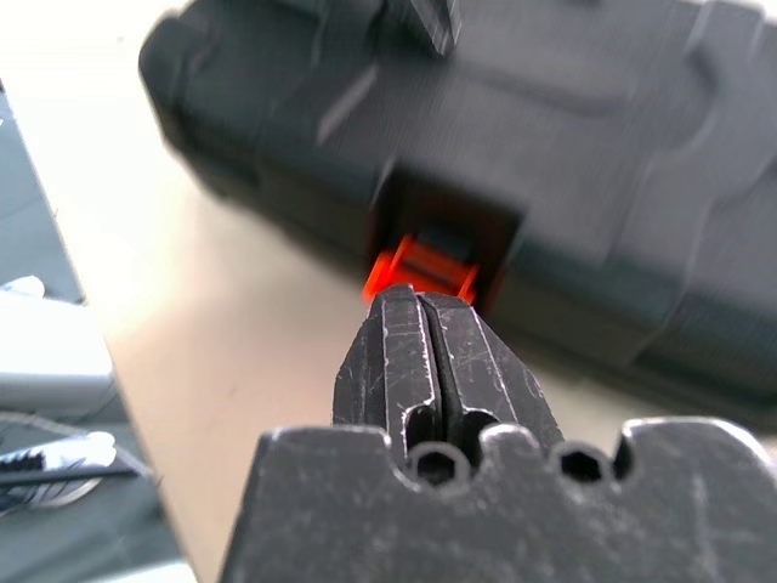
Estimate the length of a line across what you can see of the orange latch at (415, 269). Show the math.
Physical size ≈ 2.8 cm
Edge pixels: (372, 268), (478, 271)
Size in pixels = sqrt((478 - 372)^2 + (271 - 268)^2) = 106 px
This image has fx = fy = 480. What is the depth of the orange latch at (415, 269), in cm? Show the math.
Depth = focal length * physical size / size in pixels = 480 * 2.8 / 106 = 12.7 cm
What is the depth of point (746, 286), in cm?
11.1
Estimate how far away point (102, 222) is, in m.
0.194
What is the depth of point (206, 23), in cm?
15.8
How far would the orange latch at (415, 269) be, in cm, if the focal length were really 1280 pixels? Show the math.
Depth = focal length * physical size / size in pixels = 1280 * 2.8 / 106 = 33.8 cm
